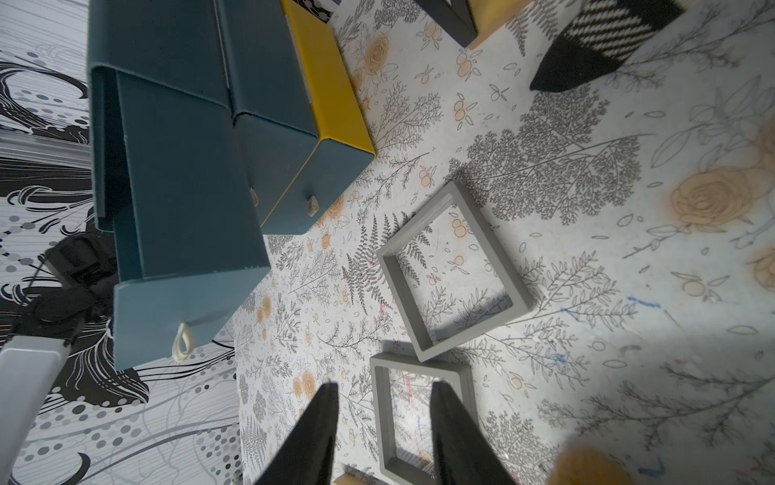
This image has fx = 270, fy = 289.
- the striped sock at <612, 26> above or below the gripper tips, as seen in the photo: Above.
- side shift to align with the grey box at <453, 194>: Right: 6 cm.
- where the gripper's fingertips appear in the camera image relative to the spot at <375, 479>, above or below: Above.
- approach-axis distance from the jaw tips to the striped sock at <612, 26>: 12 cm.
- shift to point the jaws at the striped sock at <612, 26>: Right: 12 cm, then up: 12 cm.
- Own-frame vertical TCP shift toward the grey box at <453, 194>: Up.
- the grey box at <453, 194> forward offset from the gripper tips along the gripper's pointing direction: 15 cm.
